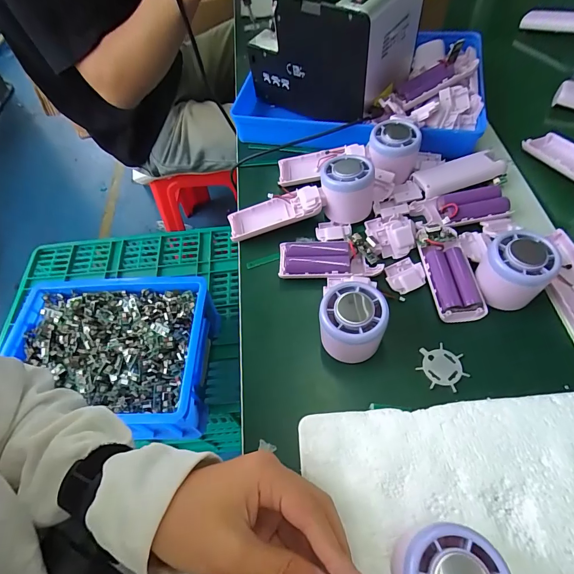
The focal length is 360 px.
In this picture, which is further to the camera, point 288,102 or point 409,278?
point 288,102

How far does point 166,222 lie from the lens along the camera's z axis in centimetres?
115.2

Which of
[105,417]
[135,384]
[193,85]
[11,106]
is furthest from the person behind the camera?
[11,106]

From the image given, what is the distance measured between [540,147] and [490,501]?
0.404 m

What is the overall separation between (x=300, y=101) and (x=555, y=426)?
0.463 m

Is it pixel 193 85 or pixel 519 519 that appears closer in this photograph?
pixel 519 519

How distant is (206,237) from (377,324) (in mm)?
659

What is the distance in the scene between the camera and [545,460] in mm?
260

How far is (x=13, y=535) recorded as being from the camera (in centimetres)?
23.3

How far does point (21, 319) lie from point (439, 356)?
27.17 inches

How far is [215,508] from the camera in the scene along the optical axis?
215 mm

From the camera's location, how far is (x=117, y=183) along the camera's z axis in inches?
60.51

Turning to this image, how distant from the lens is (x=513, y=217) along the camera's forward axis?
389 millimetres

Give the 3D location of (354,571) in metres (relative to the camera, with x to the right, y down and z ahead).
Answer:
(0.039, 0.164, 0.206)

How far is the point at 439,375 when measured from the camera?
12.22 inches

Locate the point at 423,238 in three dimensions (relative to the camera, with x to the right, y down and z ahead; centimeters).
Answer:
(14.0, -5.0, 37.1)

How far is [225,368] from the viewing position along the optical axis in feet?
2.300

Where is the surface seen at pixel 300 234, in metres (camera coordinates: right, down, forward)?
(0.015, -0.058, 0.405)

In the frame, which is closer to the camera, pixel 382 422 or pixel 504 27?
pixel 382 422

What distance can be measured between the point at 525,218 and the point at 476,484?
0.945ft

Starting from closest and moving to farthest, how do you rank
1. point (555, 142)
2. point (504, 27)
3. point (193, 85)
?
point (555, 142) → point (193, 85) → point (504, 27)

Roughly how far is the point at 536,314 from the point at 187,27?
0.541m

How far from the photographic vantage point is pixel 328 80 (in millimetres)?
453
